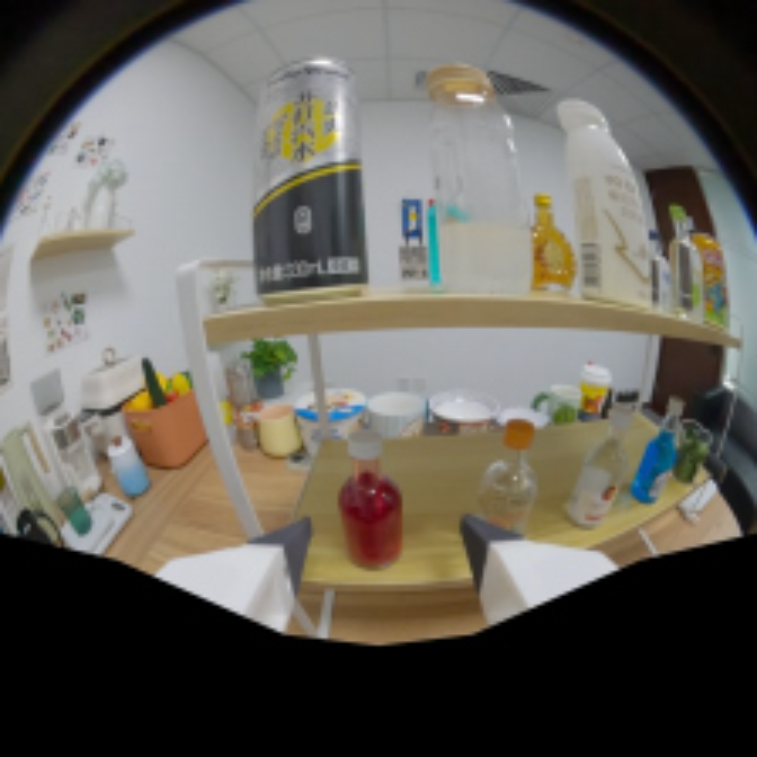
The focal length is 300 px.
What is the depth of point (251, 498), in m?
0.457
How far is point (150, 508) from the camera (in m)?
0.389
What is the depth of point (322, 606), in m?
0.262
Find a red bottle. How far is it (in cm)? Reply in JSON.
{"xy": [370, 501], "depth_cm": 15.0}
